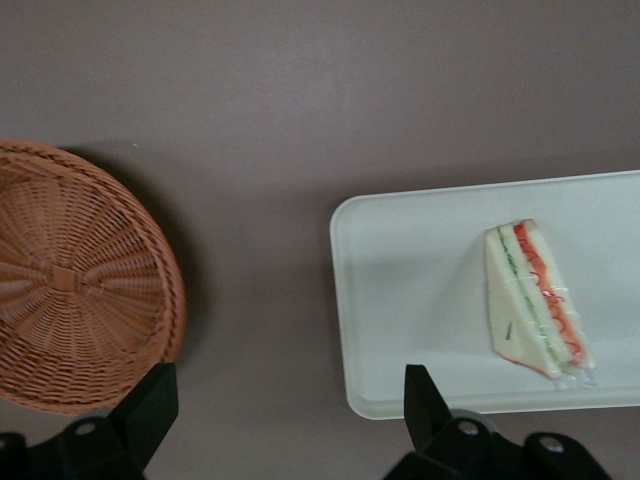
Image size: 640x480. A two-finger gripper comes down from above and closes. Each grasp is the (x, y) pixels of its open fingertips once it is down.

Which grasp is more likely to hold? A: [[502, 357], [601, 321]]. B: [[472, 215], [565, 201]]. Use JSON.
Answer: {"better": "A", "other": "misses"}

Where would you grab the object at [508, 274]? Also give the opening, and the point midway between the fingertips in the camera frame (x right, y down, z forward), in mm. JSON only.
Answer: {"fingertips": [[511, 371], [595, 325]], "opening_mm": 82, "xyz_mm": [206, 93, 345]}

